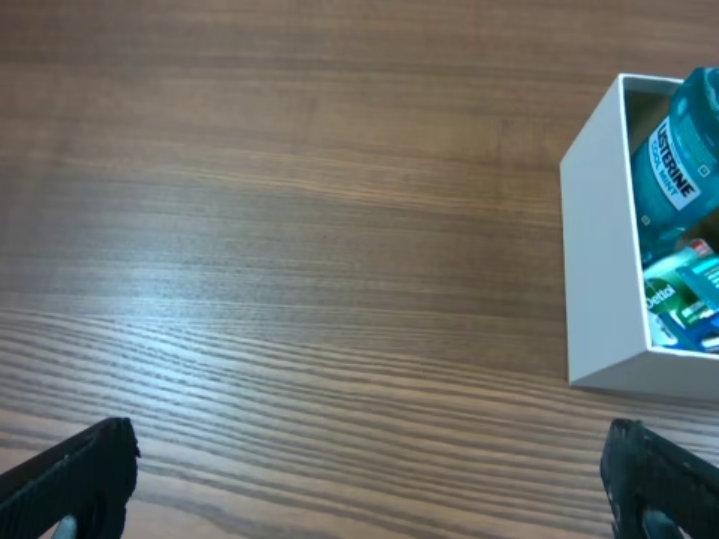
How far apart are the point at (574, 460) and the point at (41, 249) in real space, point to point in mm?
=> 414 mm
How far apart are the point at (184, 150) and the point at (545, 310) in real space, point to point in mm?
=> 317 mm
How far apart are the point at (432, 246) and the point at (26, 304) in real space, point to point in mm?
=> 303 mm
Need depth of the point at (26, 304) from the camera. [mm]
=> 358 mm
